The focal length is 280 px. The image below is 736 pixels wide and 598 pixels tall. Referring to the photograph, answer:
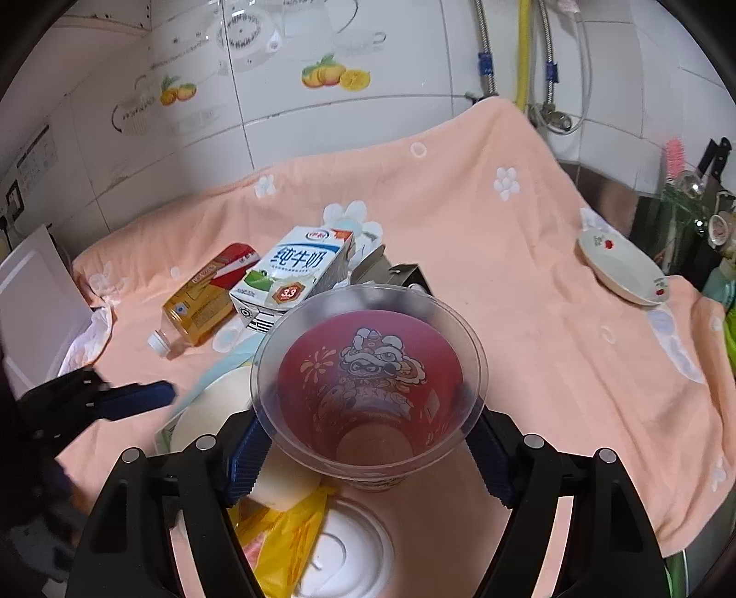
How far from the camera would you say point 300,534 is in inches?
4.97

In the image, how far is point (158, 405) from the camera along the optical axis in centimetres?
12.7

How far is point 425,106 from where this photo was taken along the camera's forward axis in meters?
0.346

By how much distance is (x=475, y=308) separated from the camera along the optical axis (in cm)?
29.6

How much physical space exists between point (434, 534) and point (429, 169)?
16.90 inches

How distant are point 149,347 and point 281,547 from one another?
1.096 ft

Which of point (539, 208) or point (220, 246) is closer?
point (539, 208)

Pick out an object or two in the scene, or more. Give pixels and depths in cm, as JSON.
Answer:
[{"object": "peach flowered towel", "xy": [529, 285], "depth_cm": 30.8}]

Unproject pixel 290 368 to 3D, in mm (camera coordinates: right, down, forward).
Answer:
(-32, 24, 116)

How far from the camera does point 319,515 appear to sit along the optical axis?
0.139m

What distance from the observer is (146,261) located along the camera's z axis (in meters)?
0.385

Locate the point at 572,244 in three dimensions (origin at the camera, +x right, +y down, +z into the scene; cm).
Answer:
(31.8, -10.5, 34.2)

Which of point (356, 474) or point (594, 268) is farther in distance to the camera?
point (594, 268)

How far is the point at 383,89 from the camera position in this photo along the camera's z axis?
1.061ft

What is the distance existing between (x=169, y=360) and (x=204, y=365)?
62 millimetres

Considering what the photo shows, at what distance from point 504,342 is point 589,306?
13.3cm

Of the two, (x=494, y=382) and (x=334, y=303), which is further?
(x=494, y=382)

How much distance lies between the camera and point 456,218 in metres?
0.377
